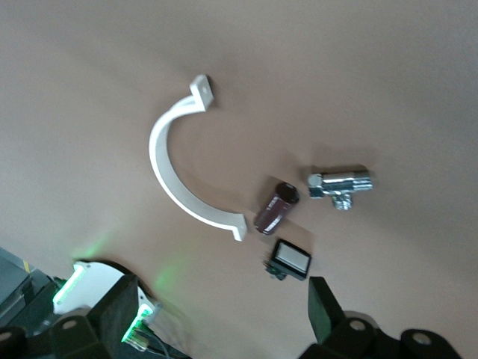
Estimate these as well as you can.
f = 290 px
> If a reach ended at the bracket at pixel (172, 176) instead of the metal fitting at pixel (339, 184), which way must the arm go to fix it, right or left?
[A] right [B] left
[A]
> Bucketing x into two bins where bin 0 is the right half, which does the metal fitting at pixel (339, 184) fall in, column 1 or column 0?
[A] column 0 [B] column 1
[A]
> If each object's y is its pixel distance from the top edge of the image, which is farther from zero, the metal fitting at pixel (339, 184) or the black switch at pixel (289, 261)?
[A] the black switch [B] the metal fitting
[A]
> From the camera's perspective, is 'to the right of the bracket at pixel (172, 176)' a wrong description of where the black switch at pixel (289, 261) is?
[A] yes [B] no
[B]
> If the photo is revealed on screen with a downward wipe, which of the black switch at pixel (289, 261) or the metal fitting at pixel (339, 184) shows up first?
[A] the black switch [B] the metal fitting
[B]
